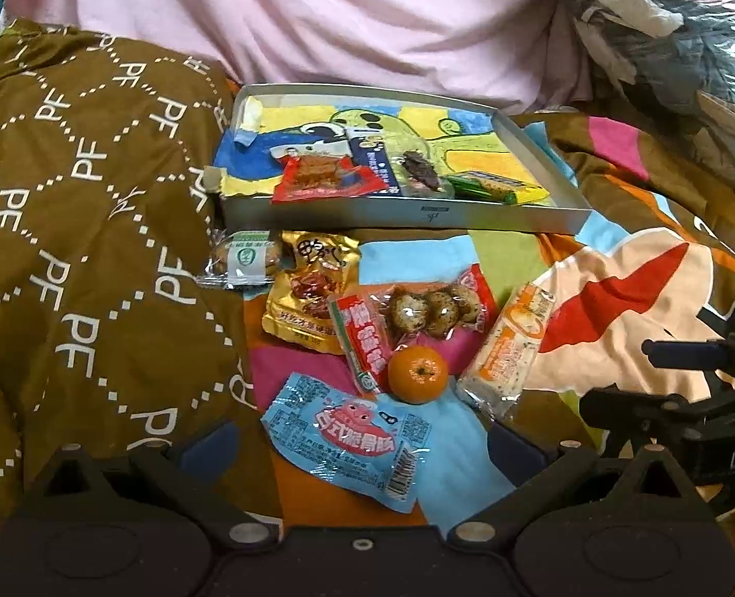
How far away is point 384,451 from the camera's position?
19.0 centimetres

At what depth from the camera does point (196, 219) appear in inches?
9.93

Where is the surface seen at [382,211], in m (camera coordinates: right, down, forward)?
(0.012, -0.069, 0.300)

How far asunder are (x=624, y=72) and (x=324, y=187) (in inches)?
21.76

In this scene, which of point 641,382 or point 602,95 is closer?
point 641,382

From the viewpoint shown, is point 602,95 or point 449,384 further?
point 602,95

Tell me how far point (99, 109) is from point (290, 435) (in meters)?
0.285

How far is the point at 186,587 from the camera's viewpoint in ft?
0.123

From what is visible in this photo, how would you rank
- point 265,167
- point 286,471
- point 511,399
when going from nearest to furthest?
point 286,471 < point 511,399 < point 265,167

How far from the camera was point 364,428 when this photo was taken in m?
0.196

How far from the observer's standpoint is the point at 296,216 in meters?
0.289

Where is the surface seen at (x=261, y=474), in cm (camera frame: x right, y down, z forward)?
(-5.0, 8.1, 16.1)

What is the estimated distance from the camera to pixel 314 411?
0.653ft

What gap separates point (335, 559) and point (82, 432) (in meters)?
0.157

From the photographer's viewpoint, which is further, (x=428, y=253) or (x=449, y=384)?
(x=428, y=253)

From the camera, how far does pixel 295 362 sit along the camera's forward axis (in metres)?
0.231

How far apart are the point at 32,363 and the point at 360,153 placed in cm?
33.4

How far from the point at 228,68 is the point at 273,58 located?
0.060m

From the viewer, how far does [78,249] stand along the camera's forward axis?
0.649 feet

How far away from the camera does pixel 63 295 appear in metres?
0.182

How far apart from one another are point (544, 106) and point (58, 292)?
2.337 feet

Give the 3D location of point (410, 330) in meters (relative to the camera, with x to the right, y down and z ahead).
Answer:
(0.029, 0.022, 0.261)

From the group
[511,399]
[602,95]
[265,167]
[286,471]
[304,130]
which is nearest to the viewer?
[286,471]
